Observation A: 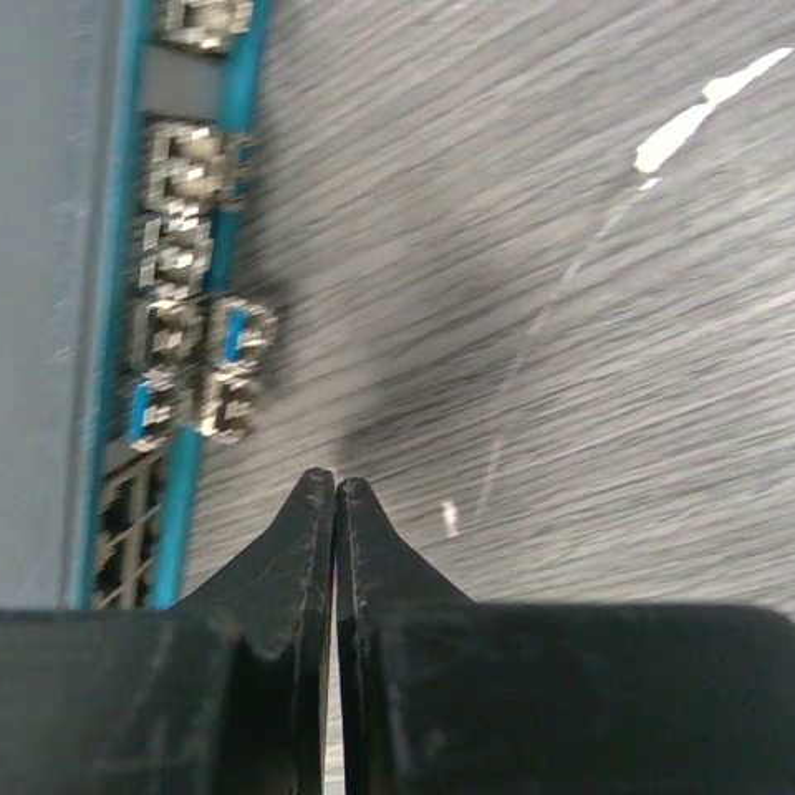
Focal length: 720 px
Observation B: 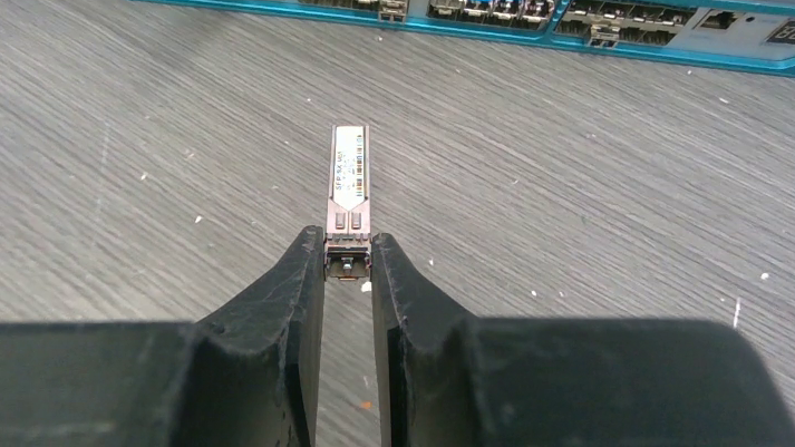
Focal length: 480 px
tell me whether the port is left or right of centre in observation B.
right
